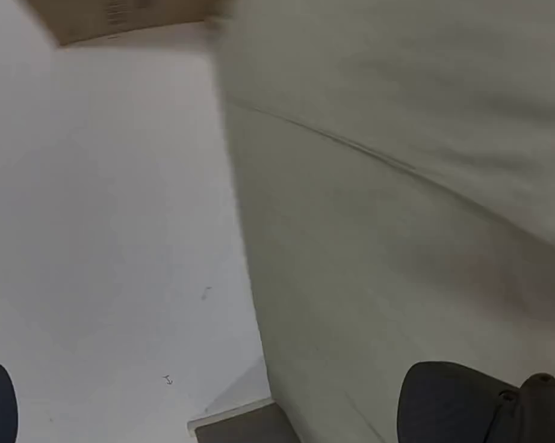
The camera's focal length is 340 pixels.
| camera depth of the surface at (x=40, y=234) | 90.5 centimeters. |
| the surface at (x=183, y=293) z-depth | 115.8 centimeters. |
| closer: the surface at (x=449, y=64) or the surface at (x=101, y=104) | The surface at (x=449, y=64). |
